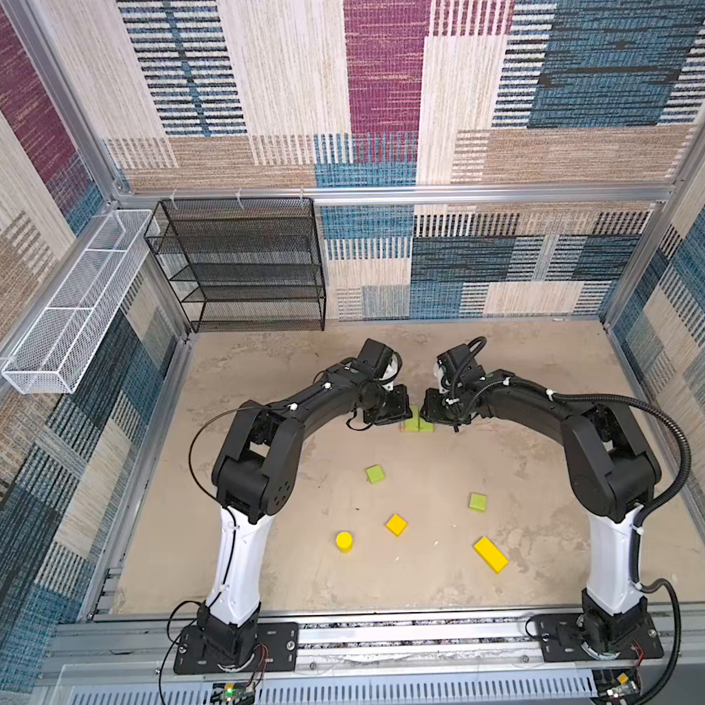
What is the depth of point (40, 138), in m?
0.760
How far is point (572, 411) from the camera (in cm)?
58.1
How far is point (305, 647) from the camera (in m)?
0.765
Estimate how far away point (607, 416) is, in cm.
59.2
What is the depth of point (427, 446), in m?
0.992
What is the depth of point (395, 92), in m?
0.812
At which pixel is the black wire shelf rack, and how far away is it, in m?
(233, 266), 1.126 m
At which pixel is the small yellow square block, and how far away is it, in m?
(396, 524), 0.872 m
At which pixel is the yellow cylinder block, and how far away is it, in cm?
(345, 542), 83.2 cm
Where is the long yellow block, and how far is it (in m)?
(484, 547), 0.846 m
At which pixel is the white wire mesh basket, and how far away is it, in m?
(64, 331), 0.753 m
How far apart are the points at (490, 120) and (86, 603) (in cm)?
120.1
